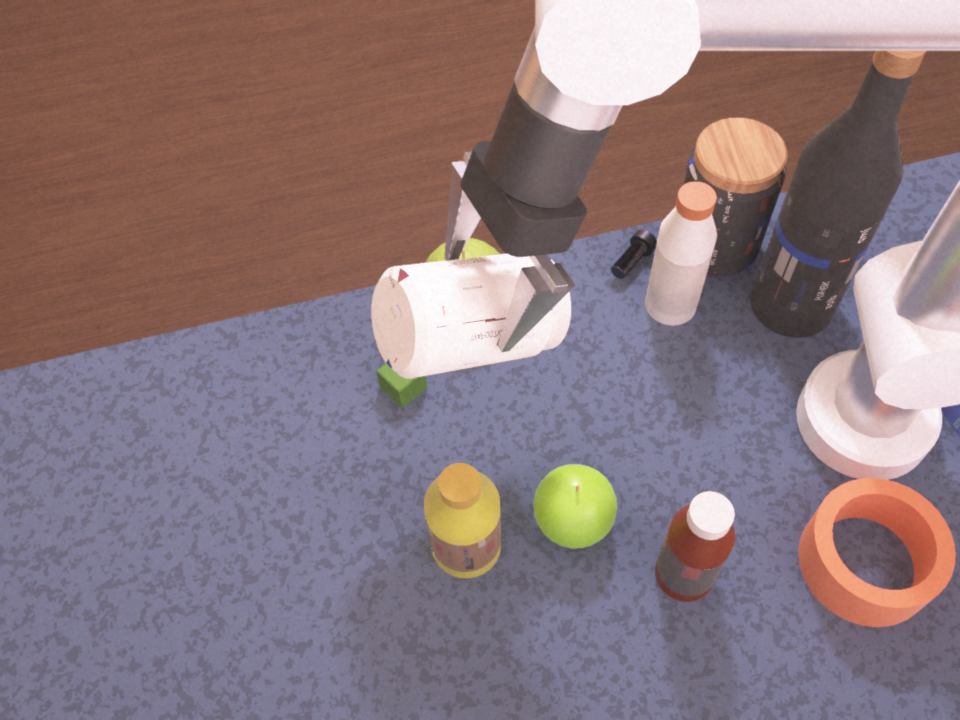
Q: What's the range from the camera to point (636, 539)?
A: ~78.4 centimetres
Q: From where this photo was taken, how far away is point (649, 289)?
A: ~87.7 centimetres
Q: How long would a straight line from the bottle @ (463, 521) to the cube @ (400, 385) be?
A: ~17.5 centimetres
